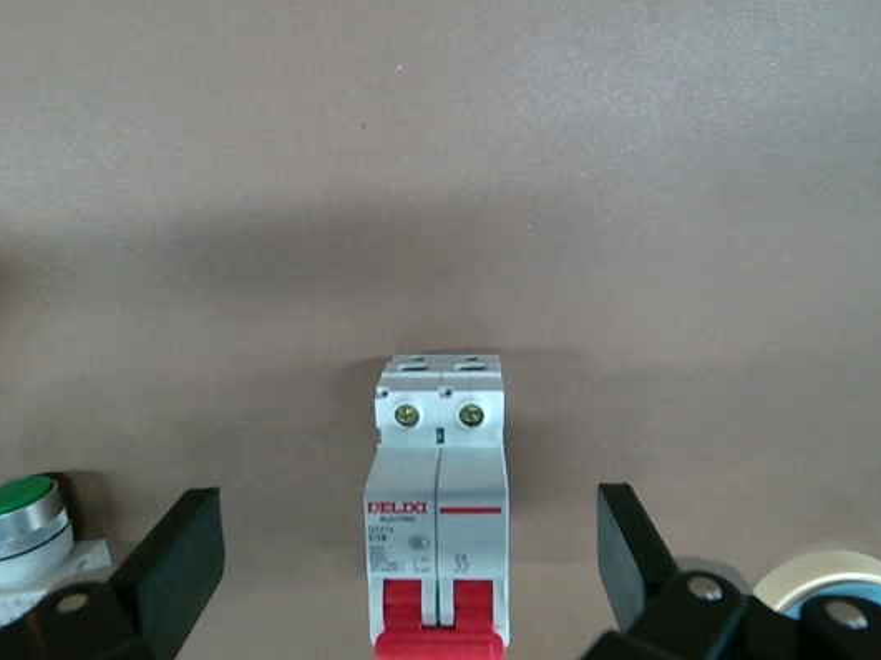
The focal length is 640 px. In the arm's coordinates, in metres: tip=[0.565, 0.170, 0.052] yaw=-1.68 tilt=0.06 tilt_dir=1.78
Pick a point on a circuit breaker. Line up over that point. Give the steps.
Circuit breaker: at (435, 495)
Spot straight below the gripper: (409, 498)
Offset right in the picture ≈ 0.007 m
Offset up in the picture ≈ 0.003 m
Picture right, in the arm's axes = (cos(yaw), sin(yaw)) = (cos(-1.68), sin(-1.68)) = (-0.109, -0.994)
Picture up, in the arm's axes = (-sin(yaw), cos(yaw)) = (0.994, -0.109)
Move = offset right × picture right + offset up × picture up = 0.007 × (-0.109, -0.994) + 0.003 × (0.994, -0.109) = (0.002, -0.007) m
New position = tip + move = (0.565, 0.170) + (0.002, -0.007) = (0.567, 0.163) m
Distance to move = √(0.002² + (-0.007)²) = 0.007 m
Lined up already (within 0.02 m)? 0.007 < 0.02, so yes
